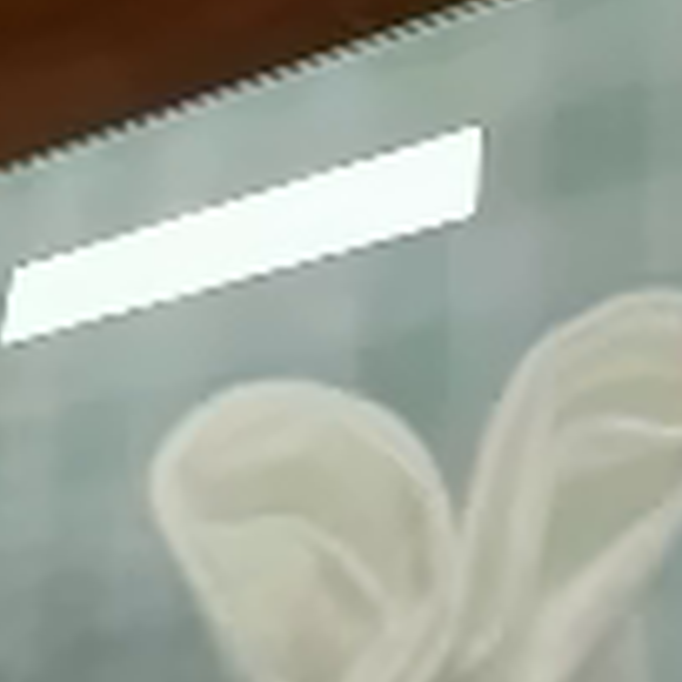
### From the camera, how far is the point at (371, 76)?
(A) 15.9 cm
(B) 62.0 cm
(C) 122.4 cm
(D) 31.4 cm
(B)

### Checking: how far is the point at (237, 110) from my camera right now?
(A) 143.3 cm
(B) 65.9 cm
(B)

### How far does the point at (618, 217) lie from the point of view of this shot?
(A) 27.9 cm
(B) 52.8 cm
(B)

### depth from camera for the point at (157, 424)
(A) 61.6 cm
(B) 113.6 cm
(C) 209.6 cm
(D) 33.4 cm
(A)

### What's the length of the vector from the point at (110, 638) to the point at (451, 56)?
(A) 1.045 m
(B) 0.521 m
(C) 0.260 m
(C)

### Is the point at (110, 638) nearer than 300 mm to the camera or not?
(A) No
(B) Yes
(A)

